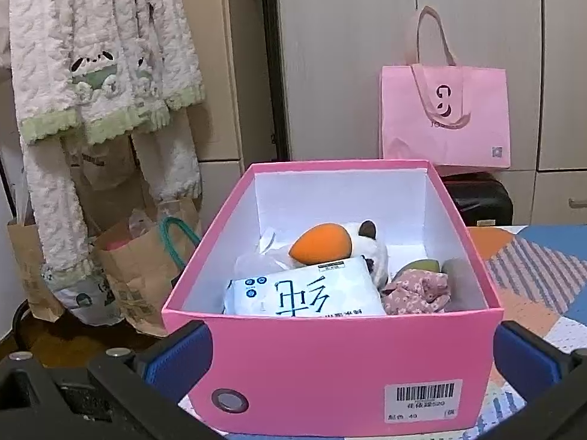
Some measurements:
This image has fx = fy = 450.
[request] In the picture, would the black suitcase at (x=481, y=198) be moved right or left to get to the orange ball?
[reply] left
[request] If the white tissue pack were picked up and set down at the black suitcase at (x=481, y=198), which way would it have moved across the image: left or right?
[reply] right
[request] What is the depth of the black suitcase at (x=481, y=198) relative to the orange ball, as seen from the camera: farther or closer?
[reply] farther
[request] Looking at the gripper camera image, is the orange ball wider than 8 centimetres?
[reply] no
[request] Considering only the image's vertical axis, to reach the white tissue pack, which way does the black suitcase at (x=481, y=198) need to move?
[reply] down
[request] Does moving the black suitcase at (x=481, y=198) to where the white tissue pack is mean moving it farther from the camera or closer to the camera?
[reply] closer
